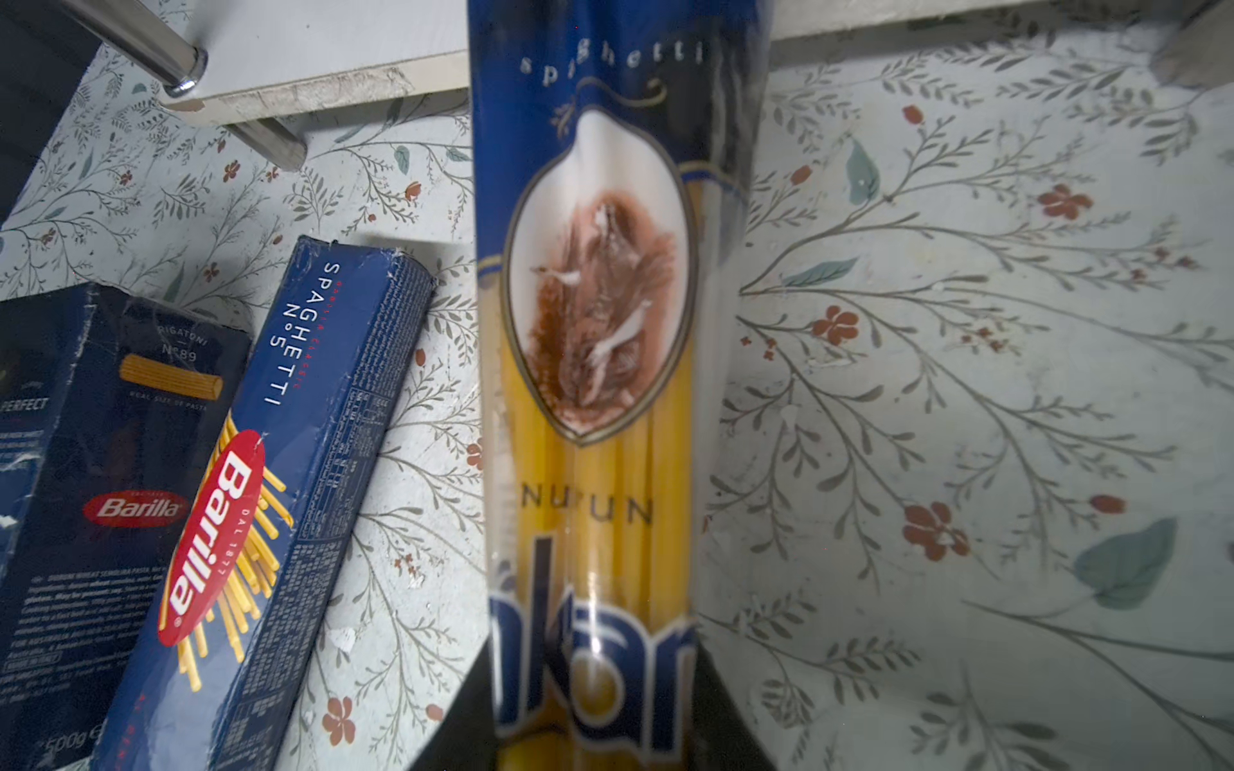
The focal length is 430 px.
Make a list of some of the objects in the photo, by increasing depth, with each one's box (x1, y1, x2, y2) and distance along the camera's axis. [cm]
- dark blue pasta box: [91, 238, 434, 771]; 17.0 cm
- white shelf: [163, 0, 1015, 125]; 22.2 cm

